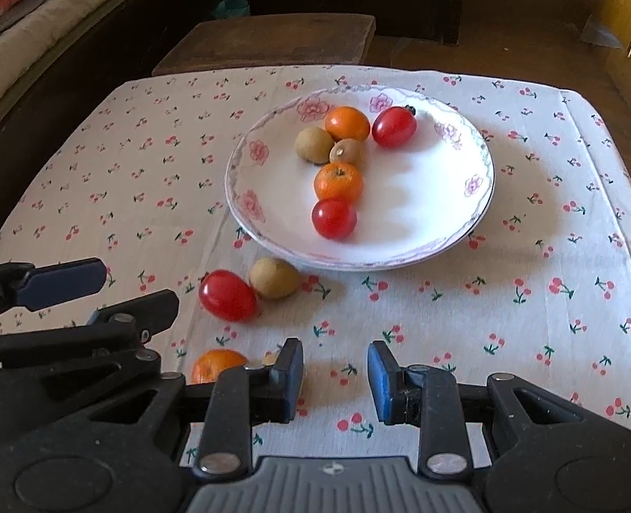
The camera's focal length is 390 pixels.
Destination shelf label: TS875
Tell me the depth offset from the surface at (566, 195) to the surface at (34, 47). Measure in inches.
2.9
Find the depth of the surface at (614, 17). Measure in inches.
26.3
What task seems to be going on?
The gripper seems to be moving small round food items between the tablecloth and the plate.
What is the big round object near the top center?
It is a white plate with pink flowers around its rim.
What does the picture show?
Black gripper jaws face a table with a cherry-patterned cloth, where small red, orange and brownish round items sit on and beside a floral plate.
How far back from the lens is the plate @ (477, 210) in inches?
8.6
The surface at (32, 85) or the surface at (445, 60), which one's closer?
surface at (32, 85)
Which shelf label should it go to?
It should go to the shelf labeled TS875.
